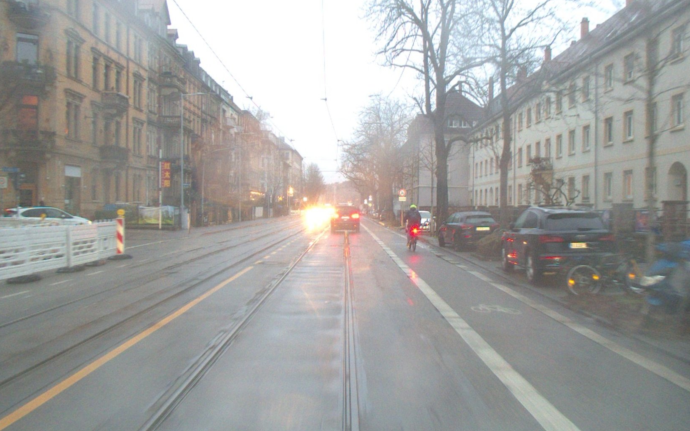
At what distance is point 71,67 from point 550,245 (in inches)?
1429

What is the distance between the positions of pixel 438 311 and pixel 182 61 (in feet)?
208

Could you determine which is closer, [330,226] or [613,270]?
[613,270]

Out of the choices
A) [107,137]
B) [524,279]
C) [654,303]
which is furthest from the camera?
[107,137]

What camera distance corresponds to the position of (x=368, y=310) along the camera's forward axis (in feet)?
35.2

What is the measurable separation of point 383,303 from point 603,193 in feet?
105

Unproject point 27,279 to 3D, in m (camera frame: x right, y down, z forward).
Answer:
(-6.60, 1.27, 14.34)

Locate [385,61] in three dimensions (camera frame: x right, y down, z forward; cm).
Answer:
(202, -737, 3389)

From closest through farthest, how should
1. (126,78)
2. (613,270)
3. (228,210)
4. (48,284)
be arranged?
1. (613,270)
2. (48,284)
3. (126,78)
4. (228,210)

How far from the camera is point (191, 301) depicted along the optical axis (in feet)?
37.8

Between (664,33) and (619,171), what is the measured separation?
28.2 m

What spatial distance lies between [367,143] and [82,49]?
22617 mm

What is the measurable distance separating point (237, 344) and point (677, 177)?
94.6 feet

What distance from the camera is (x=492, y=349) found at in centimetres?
778

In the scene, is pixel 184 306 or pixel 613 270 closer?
pixel 184 306

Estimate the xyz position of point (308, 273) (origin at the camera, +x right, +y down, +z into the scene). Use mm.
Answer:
(-867, 1330, 16349)

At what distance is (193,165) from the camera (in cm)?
7691

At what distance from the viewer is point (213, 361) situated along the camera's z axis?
6917 mm

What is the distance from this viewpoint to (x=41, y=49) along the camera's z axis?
3945 centimetres

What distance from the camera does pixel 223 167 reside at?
6796 centimetres

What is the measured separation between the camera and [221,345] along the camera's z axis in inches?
313

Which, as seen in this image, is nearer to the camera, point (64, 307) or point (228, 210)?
point (64, 307)

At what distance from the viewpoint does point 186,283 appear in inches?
554
